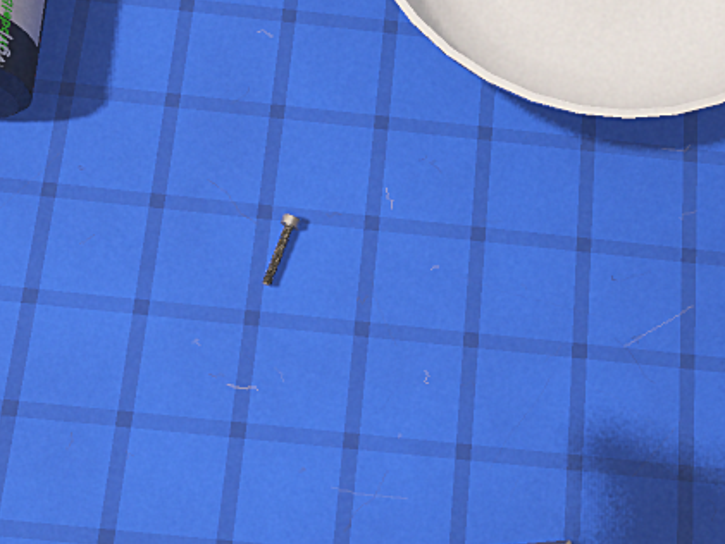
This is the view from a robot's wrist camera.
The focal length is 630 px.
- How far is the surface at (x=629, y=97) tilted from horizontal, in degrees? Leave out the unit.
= 47
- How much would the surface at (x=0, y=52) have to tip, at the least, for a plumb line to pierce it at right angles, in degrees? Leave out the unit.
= 63
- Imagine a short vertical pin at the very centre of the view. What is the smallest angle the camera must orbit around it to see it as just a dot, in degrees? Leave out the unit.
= 12
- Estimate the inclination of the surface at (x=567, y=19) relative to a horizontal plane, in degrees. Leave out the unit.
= 0
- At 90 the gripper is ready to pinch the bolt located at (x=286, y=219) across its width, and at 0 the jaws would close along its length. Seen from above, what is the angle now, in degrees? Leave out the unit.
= 69
